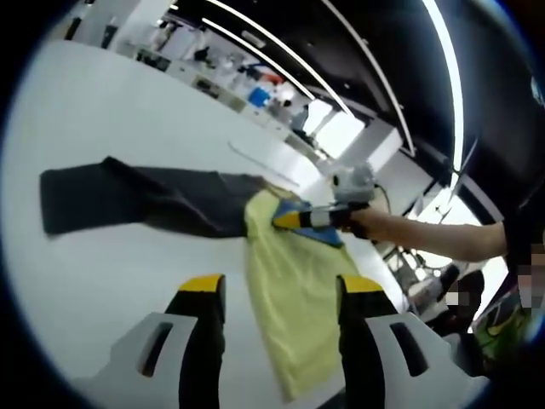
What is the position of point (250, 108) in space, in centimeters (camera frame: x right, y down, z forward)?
(-37.4, -119.3, 211.7)

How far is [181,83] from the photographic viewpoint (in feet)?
2.291

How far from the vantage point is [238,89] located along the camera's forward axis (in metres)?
2.009

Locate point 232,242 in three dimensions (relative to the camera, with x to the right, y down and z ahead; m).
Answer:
(-0.063, 0.055, 0.231)

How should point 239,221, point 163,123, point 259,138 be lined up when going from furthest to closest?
point 259,138, point 163,123, point 239,221

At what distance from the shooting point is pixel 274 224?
32.1cm

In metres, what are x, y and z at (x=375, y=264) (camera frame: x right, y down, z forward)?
(0.363, 0.242, 0.591)

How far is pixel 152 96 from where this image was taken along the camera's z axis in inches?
14.49

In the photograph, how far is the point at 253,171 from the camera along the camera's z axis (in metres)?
0.463

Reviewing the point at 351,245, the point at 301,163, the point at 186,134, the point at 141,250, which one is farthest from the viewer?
the point at 301,163

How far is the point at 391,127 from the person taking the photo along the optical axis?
3581 millimetres

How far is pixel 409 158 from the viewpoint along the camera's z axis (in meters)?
3.863

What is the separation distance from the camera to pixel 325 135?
541.4 cm

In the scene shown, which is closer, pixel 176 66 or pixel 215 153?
pixel 215 153

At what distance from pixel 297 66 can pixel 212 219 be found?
5979 millimetres

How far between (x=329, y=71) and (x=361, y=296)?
5036 mm

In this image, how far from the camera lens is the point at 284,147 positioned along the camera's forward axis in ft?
3.429

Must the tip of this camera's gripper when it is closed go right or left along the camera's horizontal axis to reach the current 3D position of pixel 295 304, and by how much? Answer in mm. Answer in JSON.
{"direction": "right", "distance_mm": 24}

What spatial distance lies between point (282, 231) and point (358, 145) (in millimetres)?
4604

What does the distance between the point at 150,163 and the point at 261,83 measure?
20.571 feet

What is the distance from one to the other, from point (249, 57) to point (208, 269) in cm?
654.2

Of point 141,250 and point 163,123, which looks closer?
point 141,250

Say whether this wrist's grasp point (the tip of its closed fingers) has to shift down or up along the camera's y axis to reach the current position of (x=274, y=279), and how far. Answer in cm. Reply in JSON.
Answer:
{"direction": "down", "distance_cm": 5.5}

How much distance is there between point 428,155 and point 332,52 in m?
3.272

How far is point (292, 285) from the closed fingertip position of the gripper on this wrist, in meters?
0.138

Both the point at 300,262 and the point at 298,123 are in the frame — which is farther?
the point at 298,123

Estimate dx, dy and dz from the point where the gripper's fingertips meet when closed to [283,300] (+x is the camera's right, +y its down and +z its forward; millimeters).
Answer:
(7, 77, 83)
